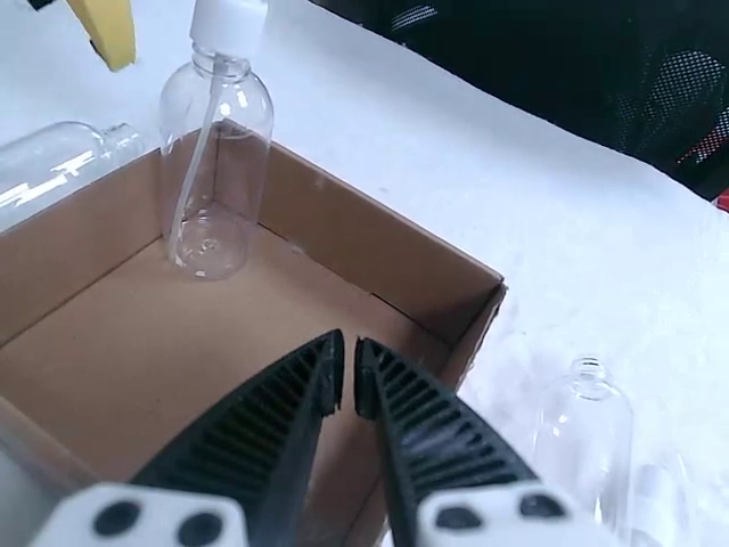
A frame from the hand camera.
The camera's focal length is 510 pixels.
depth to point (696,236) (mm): 388
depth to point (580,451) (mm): 239
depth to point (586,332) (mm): 292
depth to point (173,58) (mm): 367
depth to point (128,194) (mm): 223
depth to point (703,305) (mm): 336
